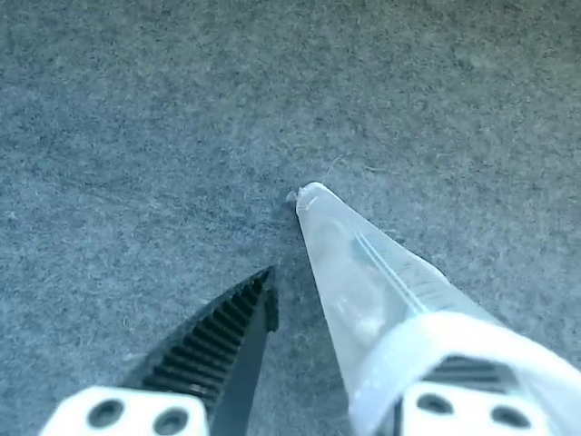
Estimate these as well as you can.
Query: farther from camera: point (484, 353) than point (334, 83)? (Y/N)
Result: N
Query: farther from camera: point (91, 312) than point (124, 419)? (Y/N)
Result: Y
Query: Distance, point (124, 419) to point (91, 312) (centimeters)?
Result: Somewhere around 18.2cm.
Query: Compute the depth of point (180, 75) in camera coordinates. In centimeters, please.
Result: I'd say 24.4cm.
